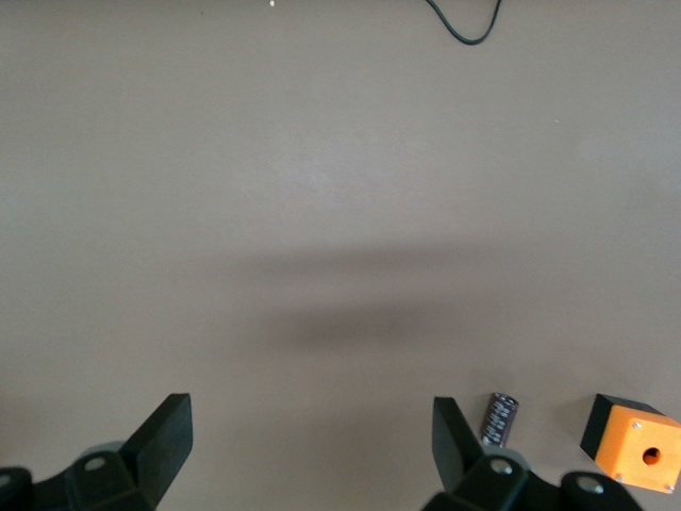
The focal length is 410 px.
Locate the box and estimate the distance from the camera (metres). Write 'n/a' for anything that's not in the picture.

<632, 443>, 0.461 meters

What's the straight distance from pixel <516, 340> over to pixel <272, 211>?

0.338 meters

